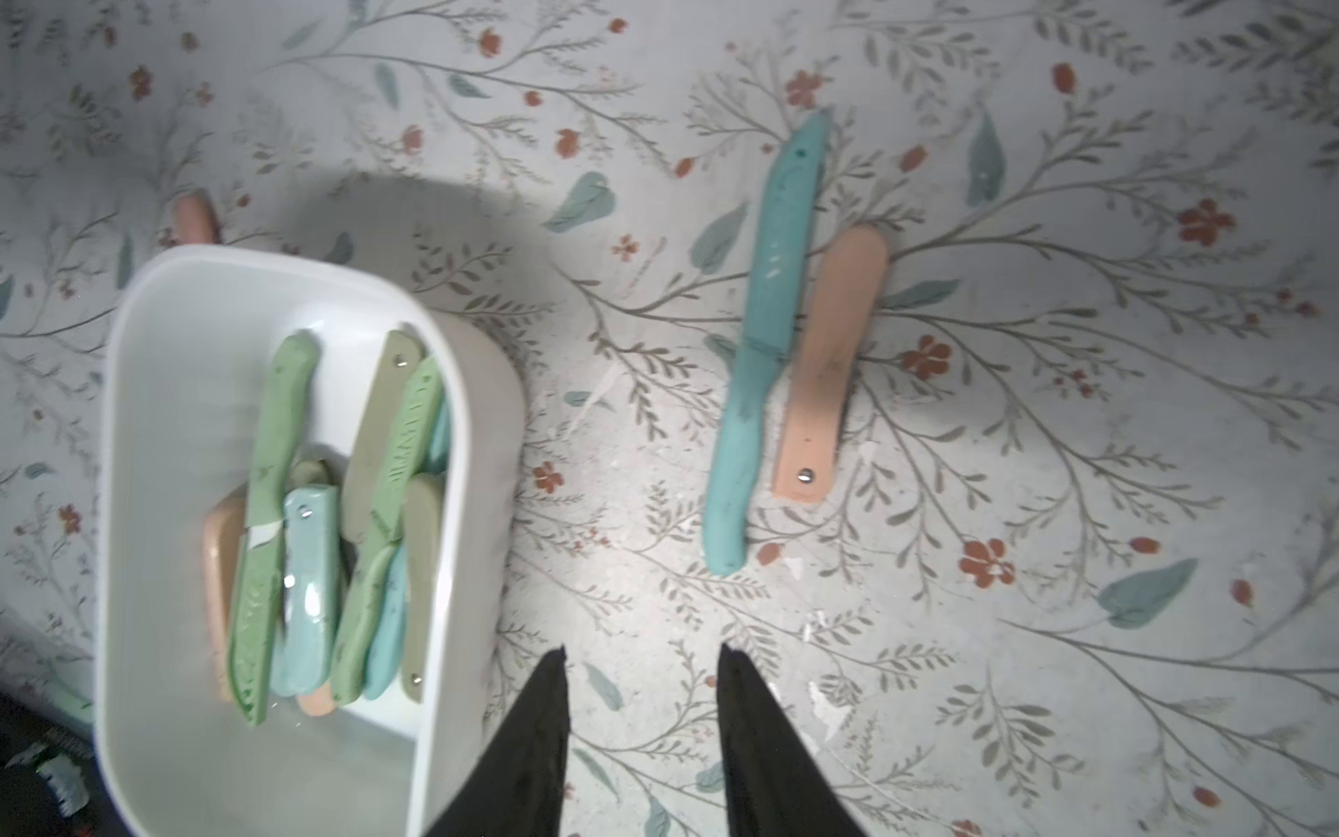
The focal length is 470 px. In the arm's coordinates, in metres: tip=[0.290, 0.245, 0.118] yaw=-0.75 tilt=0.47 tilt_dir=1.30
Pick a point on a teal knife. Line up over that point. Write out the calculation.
Teal knife: pixel (768, 340)
Spot straight below the gripper: (710, 534)
Offset right in the picture ≈ 0.021 m
Offset up in the picture ≈ 0.073 m
Picture right, in the arm's axes = (cos(yaw), sin(yaw)) = (cos(-0.75), sin(-0.75)) = (0.732, -0.682)
Picture up, in the arm's axes = (-sin(yaw), cos(yaw)) = (0.682, 0.732)
Move = offset right × picture right + offset up × picture up = 0.021 × (0.732, -0.682) + 0.073 × (0.682, 0.732) = (0.065, 0.039) m
New position = tip + move = (0.290, 0.245) + (0.065, 0.039) = (0.355, 0.284) m
Length of the move = √(0.065² + 0.039²) = 0.076 m
Already lined up (within 0.02 m)? 0.076 ≥ 0.02, so no
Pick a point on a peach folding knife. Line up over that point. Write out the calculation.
Peach folding knife: pixel (827, 363)
Spot straight below the gripper: (710, 534)
Offset right in the picture ≈ 0.043 m
Offset up in the picture ≈ 0.064 m
Picture right, in the arm's axes = (cos(yaw), sin(yaw)) = (cos(-0.75), sin(-0.75)) = (0.732, -0.682)
Picture up, in the arm's axes = (-sin(yaw), cos(yaw)) = (0.682, 0.732)
Move = offset right × picture right + offset up × picture up = 0.043 × (0.732, -0.682) + 0.064 × (0.682, 0.732) = (0.075, 0.018) m
New position = tip + move = (0.290, 0.245) + (0.075, 0.018) = (0.365, 0.263) m
Length of the move = √(0.075² + 0.018²) = 0.077 m
Already lined up (within 0.02 m)? 0.077 ≥ 0.02, so no
